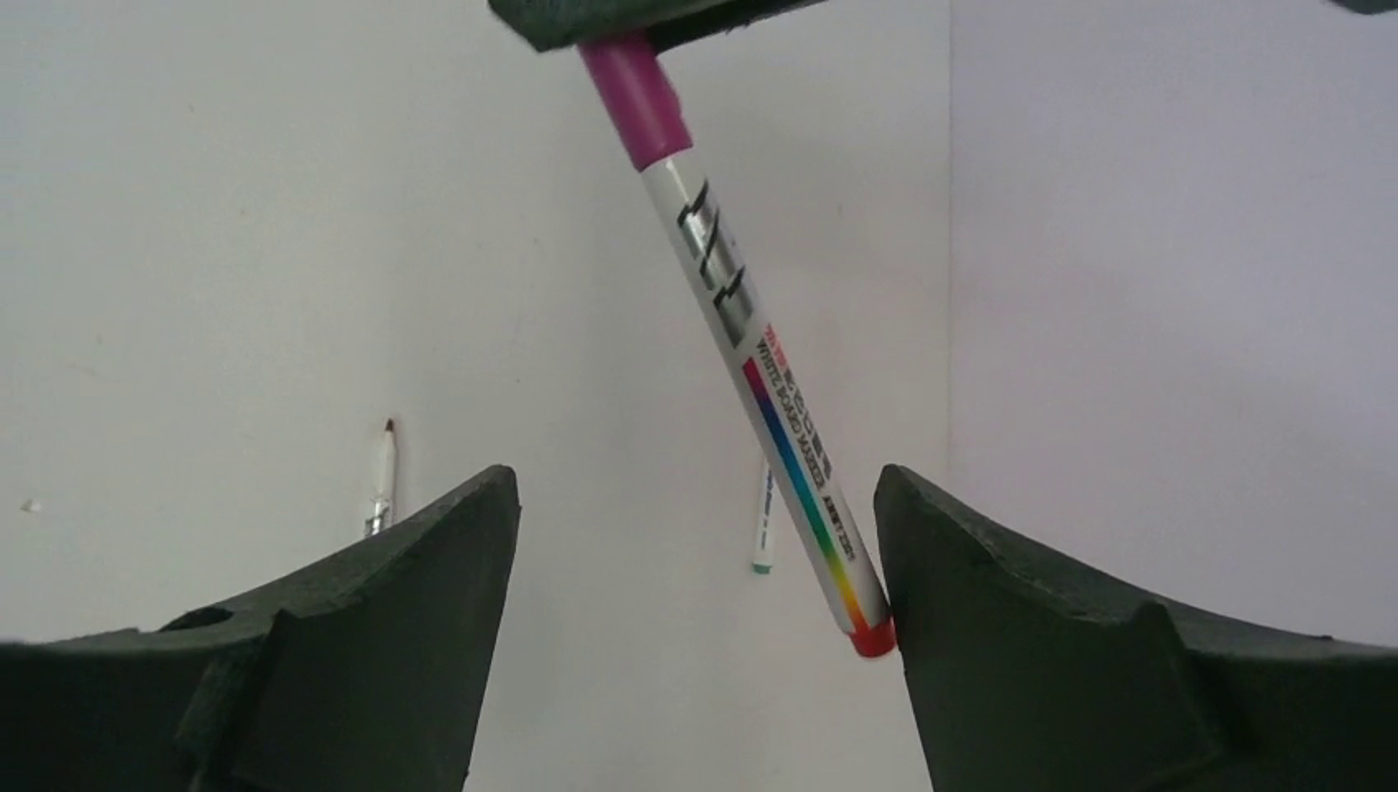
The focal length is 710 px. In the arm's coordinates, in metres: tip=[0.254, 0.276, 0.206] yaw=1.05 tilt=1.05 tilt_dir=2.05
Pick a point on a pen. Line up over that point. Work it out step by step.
Pen: pixel (391, 479)
Where the gripper would land: (697, 477)
Gap right in the image ~ 0.009 m (measured parallel to the ground, though from here the point appears left of the landing spot)
Gap up in the image ~ -0.030 m
Image right, in the arm's axes = (cos(yaw), sin(yaw)) = (cos(1.05), sin(1.05)) = (0.498, 0.867)
Image up, in the arm's axes = (-sin(yaw), cos(yaw)) = (-0.867, 0.498)
Move = gap right * image right + gap up * image up = 0.009 * (0.498, 0.867) + (-0.030) * (-0.867, 0.498) = (0.030, -0.007) m
Goal = tip + move = (0.254, 0.276) + (0.030, -0.007) = (0.284, 0.269) m
Distance to move = sqrt(0.030**2 + (-0.007)**2) = 0.031 m
Lined up to begin with (within 0.02 m)? 0.031 >= 0.02, so no
